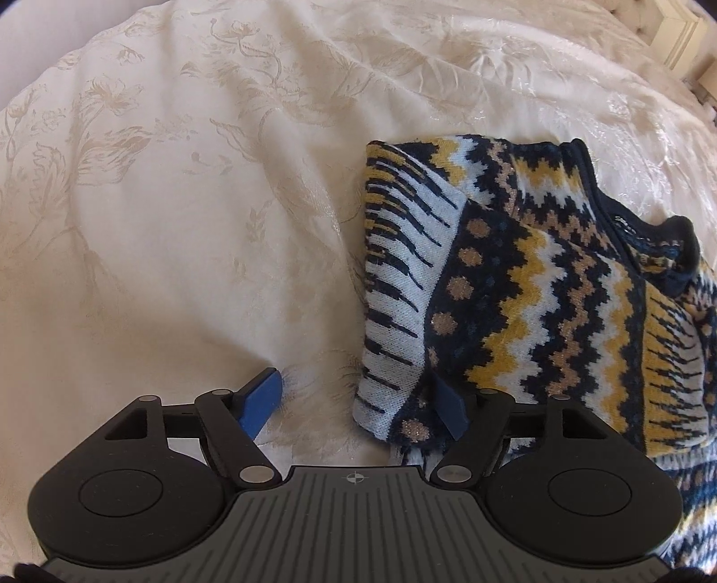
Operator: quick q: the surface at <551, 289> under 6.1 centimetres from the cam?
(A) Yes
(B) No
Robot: (B) No
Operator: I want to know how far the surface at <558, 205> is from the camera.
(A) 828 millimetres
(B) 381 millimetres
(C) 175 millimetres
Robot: (C) 175 millimetres
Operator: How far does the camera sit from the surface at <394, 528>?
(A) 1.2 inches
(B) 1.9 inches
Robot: (B) 1.9 inches
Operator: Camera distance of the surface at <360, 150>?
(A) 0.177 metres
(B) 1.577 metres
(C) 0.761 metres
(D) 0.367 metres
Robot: (A) 0.177 metres
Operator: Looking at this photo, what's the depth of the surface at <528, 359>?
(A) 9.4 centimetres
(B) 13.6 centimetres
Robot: (B) 13.6 centimetres
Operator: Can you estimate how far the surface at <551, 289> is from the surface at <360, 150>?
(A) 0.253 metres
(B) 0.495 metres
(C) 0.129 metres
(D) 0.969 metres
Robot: (C) 0.129 metres
